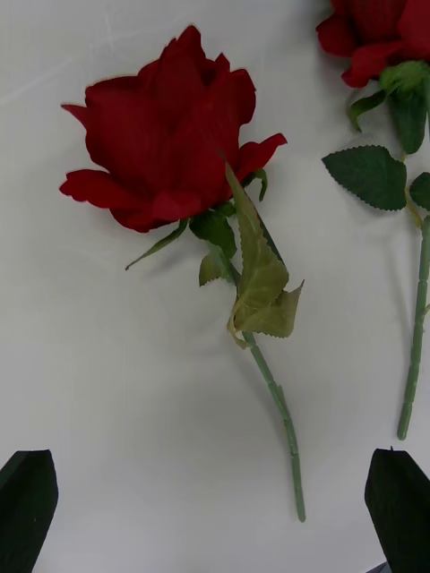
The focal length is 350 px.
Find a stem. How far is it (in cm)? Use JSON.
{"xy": [408, 395], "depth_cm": 25.8}
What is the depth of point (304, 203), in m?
0.206
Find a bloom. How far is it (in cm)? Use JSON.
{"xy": [374, 37], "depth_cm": 15.2}
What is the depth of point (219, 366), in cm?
22.0
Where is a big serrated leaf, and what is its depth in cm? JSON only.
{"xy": [374, 175], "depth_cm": 20.1}
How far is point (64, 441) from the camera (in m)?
0.210
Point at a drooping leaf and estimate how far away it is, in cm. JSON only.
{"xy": [357, 108], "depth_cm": 19.1}
